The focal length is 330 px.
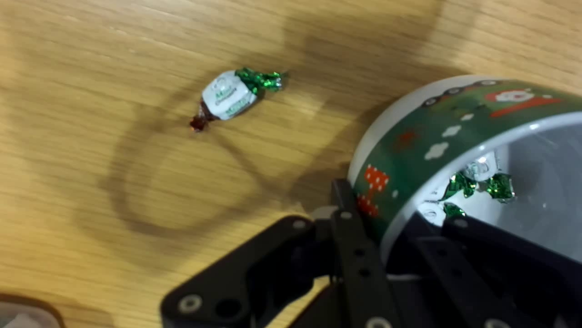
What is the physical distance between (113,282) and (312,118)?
17.6cm

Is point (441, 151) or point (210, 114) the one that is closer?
point (441, 151)

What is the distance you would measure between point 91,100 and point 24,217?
90 millimetres

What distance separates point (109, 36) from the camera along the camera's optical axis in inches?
6.17

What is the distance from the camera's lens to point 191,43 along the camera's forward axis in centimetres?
16.0

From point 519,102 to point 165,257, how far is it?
8.27 inches

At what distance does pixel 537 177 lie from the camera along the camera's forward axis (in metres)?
0.174

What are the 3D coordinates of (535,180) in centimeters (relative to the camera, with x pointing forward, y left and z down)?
(17.5, -12.6, 0.8)

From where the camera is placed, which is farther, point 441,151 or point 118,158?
point 118,158

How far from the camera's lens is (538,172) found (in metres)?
0.173

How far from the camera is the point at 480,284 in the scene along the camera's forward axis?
0.276 ft

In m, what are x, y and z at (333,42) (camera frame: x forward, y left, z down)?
(0.164, -0.019, -0.060)

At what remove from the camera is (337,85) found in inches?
6.86

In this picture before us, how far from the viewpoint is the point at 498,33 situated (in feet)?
0.549

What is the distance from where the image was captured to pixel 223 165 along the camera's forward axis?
0.629 feet

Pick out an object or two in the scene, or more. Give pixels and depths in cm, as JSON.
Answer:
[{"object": "mug", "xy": [418, 146], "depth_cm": 11.3}]

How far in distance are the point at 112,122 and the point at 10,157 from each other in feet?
0.201

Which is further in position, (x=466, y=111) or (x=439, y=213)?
(x=439, y=213)
